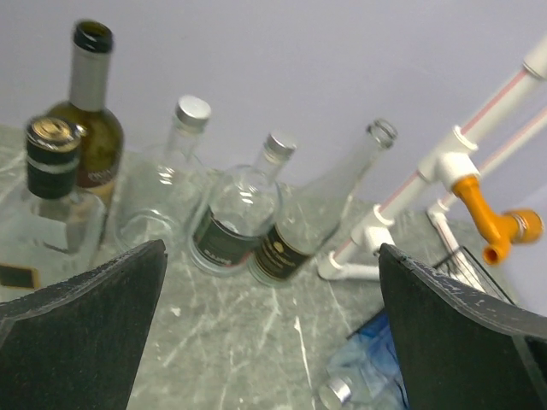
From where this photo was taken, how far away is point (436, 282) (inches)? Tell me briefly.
From the lens, point (436, 282) is about 3.9 in away.
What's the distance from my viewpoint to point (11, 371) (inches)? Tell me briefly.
Point (11, 371) is at a depth of 2.7 in.
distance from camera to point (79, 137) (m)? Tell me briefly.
The camera sees point (79, 137) at a depth of 0.235 m.
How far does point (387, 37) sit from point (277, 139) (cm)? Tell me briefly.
A straight line from point (277, 139) to point (387, 37) would be 26.9 cm long.
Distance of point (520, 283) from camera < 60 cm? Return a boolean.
false
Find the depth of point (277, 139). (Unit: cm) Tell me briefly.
Looking through the camera, point (277, 139) is about 39.4 cm away.
